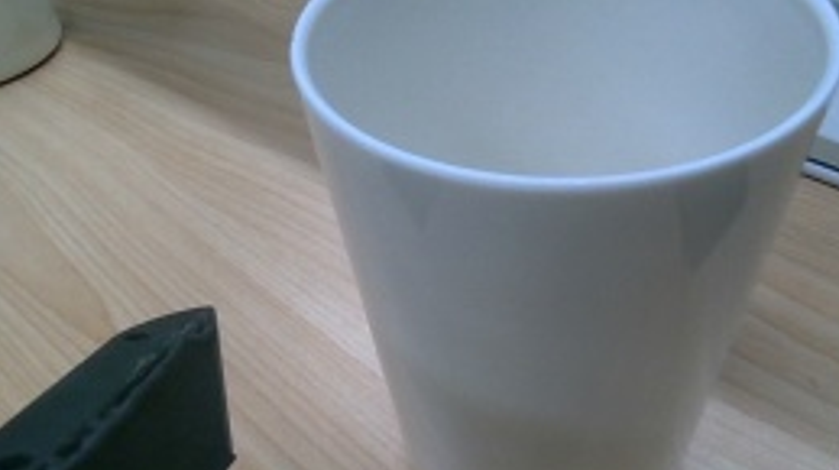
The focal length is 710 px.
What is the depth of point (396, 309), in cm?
10.6
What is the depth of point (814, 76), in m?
0.10
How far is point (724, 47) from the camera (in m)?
0.12
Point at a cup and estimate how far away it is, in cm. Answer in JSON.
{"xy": [568, 69], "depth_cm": 13.9}
